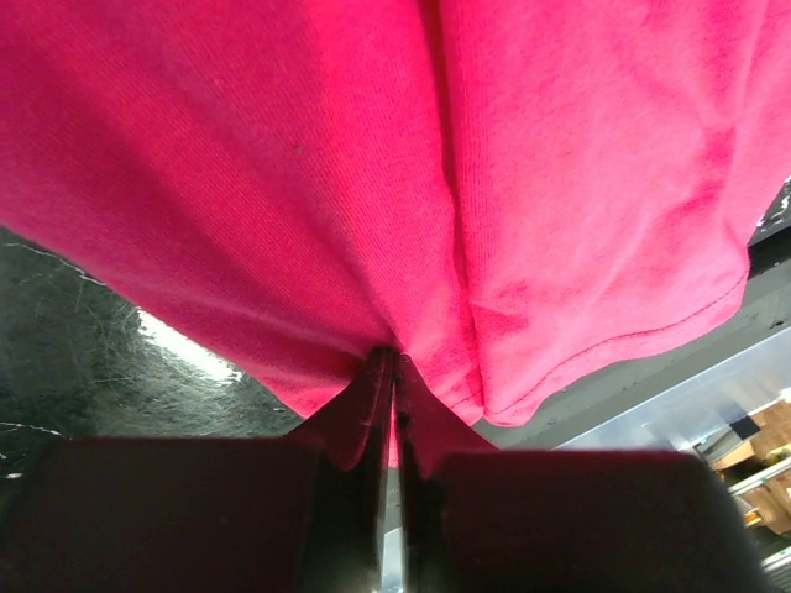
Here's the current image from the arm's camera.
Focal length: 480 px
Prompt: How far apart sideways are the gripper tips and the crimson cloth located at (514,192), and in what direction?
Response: Right 25 mm.

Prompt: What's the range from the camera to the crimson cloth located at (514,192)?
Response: 95 mm.

